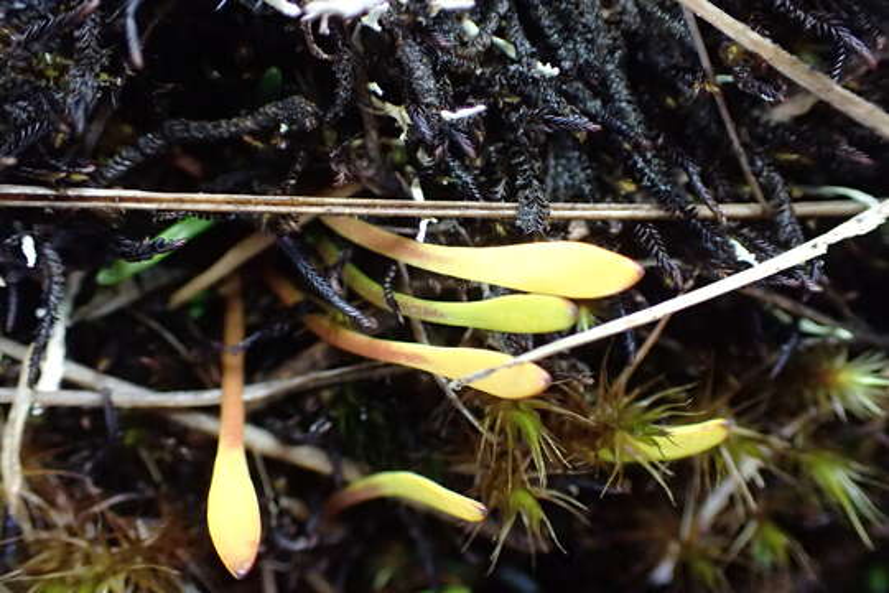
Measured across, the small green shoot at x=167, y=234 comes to 0.2 centimetres.
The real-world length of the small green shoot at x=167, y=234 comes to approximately 1.2 centimetres.
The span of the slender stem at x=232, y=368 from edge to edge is 0.2 centimetres.
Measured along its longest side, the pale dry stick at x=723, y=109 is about 2.1 centimetres.
